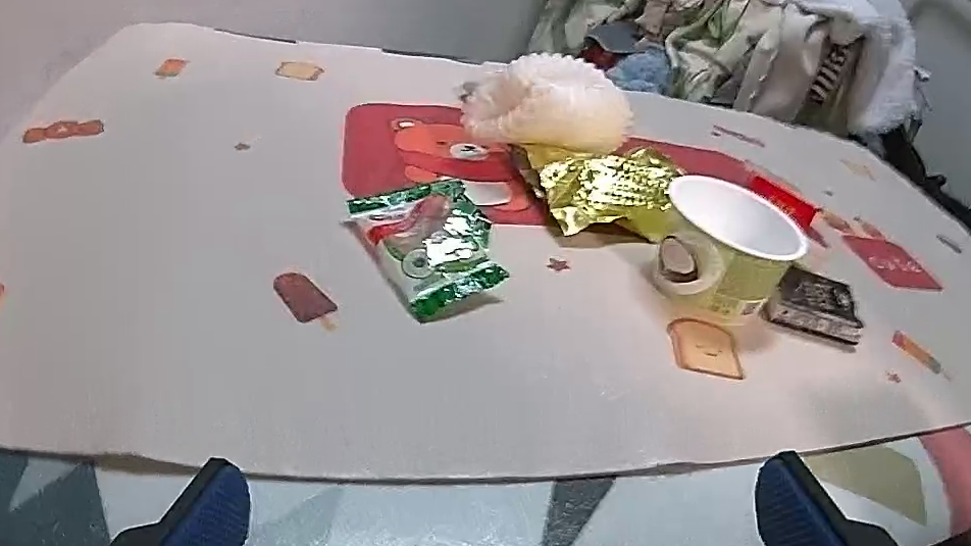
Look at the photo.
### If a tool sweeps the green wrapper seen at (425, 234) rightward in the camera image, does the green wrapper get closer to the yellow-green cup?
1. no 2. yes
2

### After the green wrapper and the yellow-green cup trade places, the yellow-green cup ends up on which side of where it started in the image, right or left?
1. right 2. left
2

